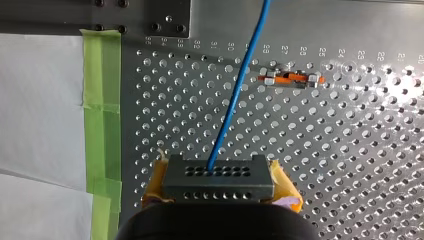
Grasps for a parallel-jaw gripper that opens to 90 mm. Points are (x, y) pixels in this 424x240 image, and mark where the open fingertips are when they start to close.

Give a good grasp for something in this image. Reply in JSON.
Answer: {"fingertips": [[283, 99], [289, 55]]}

